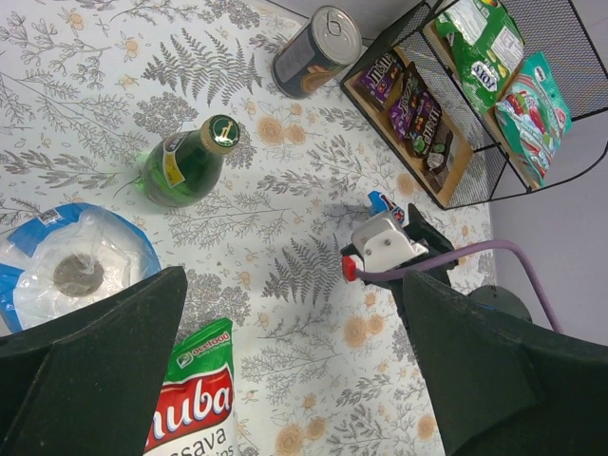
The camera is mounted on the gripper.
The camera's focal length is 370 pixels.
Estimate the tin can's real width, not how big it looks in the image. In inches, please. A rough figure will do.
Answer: 3
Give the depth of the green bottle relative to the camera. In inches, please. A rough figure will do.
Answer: 13
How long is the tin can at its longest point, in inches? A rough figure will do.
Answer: 5
